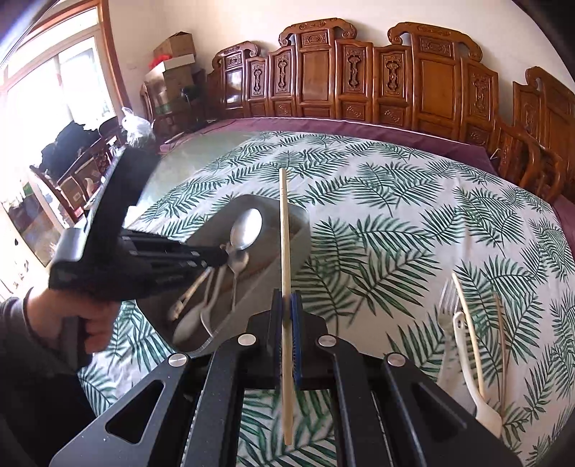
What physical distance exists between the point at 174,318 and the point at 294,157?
429 mm

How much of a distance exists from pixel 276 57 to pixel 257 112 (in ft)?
1.443

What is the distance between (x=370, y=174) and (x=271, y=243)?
9.80 inches

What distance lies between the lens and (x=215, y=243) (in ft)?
0.948

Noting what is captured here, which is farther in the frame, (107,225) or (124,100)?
(124,100)

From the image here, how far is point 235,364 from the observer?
65 millimetres

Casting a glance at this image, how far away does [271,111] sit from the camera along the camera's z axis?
1.324 metres

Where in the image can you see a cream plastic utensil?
(465, 363)

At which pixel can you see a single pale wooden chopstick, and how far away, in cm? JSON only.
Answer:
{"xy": [284, 234], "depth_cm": 15.0}

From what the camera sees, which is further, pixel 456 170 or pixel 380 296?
pixel 456 170

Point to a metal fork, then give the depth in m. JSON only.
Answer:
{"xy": [447, 305], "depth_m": 0.191}

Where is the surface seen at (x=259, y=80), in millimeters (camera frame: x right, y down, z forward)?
(-189, -1140, 1243)

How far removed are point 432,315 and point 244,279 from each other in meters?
0.222

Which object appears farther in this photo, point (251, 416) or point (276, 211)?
point (276, 211)

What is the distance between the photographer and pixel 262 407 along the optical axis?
0.157m

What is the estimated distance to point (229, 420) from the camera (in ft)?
0.139

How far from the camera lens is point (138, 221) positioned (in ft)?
1.374

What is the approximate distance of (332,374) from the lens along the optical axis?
0.214 feet

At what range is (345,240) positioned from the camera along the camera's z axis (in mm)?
282

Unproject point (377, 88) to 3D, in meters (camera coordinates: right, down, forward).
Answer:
(0.482, -0.813, 0.883)
